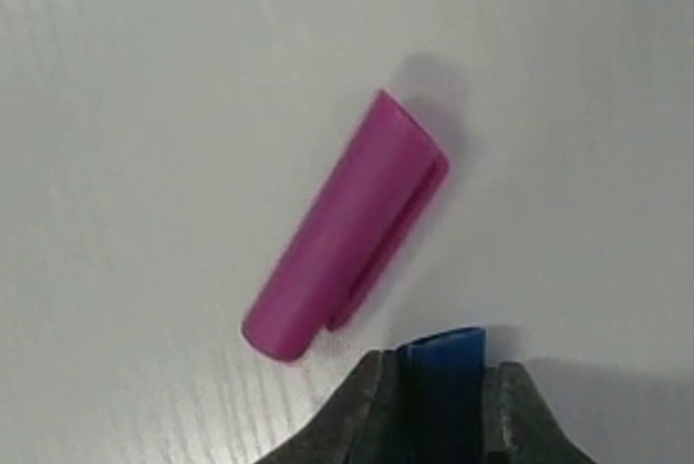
How big is the purple cap seen at 387,174 along its longest side in m? -> 0.041 metres
Would you mind estimating how wide the purple cap seen at 387,174 is in m? -> 0.014 metres
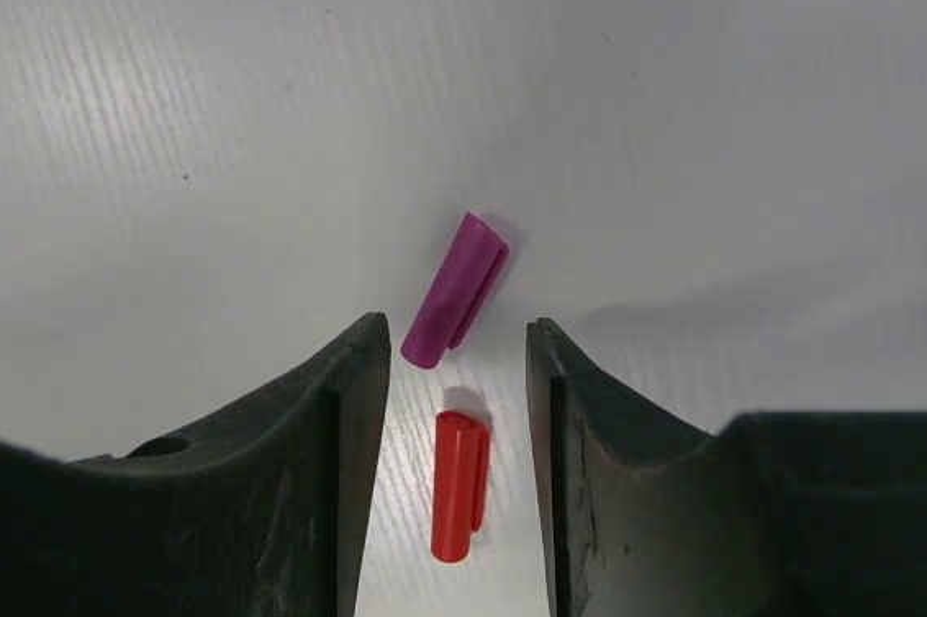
Would you mind estimating how wide the red cap seen at 461,459 is in m? -> 0.014 metres
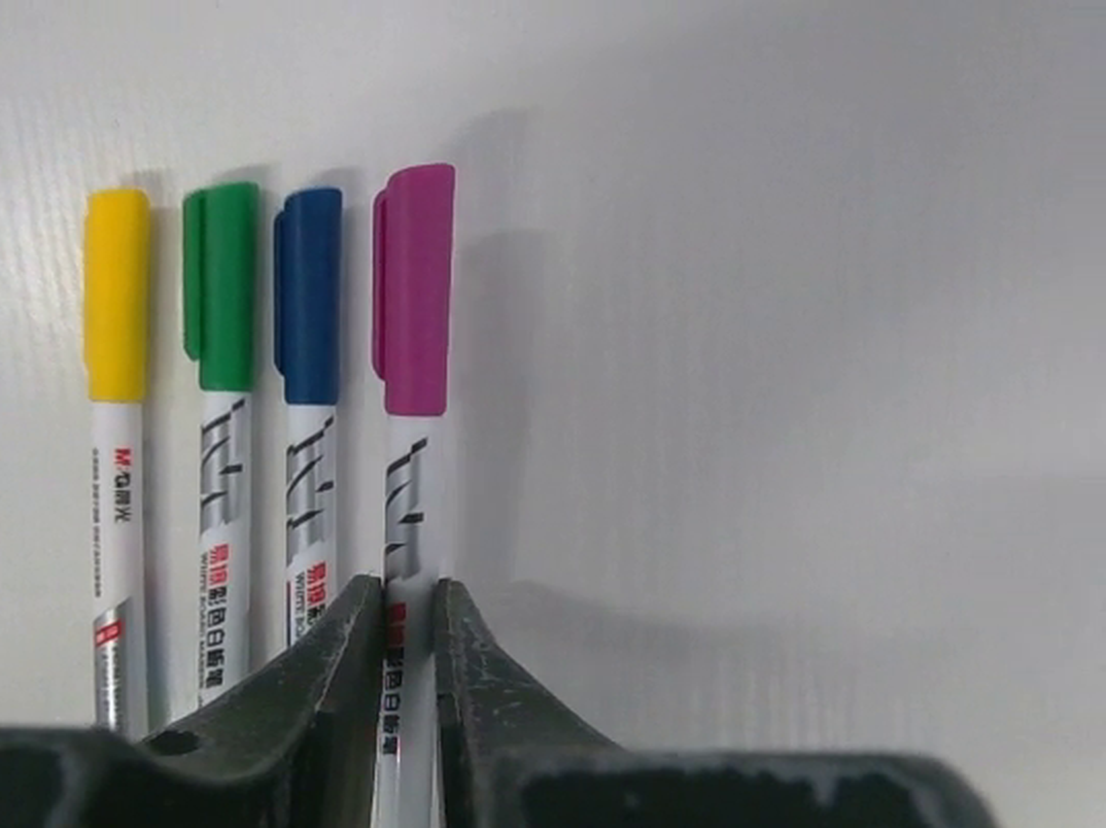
Would you mind estimating how wide the blue cap seen at 307,227 is in m? -> 0.013 metres
